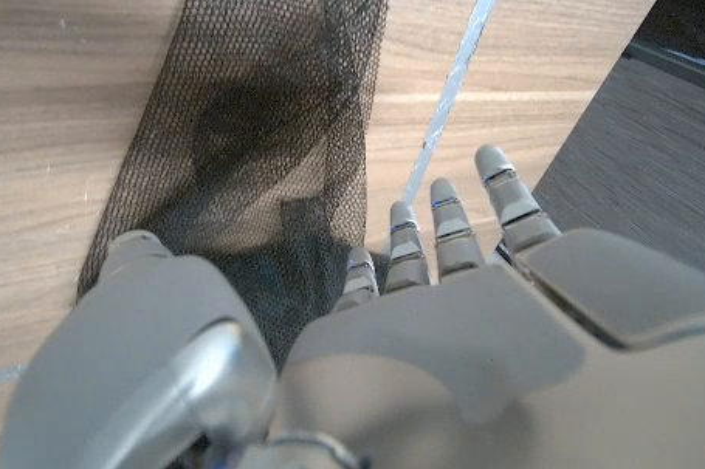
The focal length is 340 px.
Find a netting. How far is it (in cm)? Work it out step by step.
Pixel: (240, 183)
Endpoints: (161, 74), (364, 148)
Size in the image = √((364 - 161)² + (148 - 74)²) = 216 px
Real size ≈ 16.5 cm
Depth = focal length × real size / size in the image = 340 × 16.5 / 216 = 26.0 cm
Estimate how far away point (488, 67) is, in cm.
31.3
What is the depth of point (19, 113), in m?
0.199
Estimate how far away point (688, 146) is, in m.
1.194
